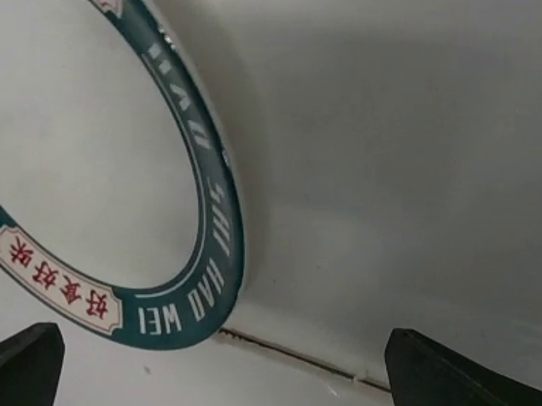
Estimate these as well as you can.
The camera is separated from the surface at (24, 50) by 18.4 centimetres.
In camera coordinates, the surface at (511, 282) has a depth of 13.8 centimetres.
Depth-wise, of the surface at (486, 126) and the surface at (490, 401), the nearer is the surface at (490, 401).
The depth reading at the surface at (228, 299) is 17.8 centimetres.
